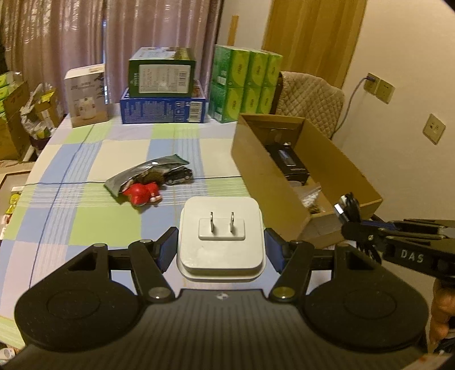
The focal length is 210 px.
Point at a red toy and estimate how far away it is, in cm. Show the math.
Location: (139, 194)
Endpoints: (139, 183), (144, 204)
Span in pixels = √((144 - 139)² + (204 - 183)²) = 22 px
Actual span ≈ 4.3 cm
Distance from the camera = focal length × actual span / span in pixels = 210 × 4.3 / 22 = 41.0 cm
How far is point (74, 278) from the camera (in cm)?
5.7
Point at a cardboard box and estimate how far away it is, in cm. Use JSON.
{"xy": [135, 109], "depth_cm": 61.5}
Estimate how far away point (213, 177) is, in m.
0.520
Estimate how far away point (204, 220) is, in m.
0.137
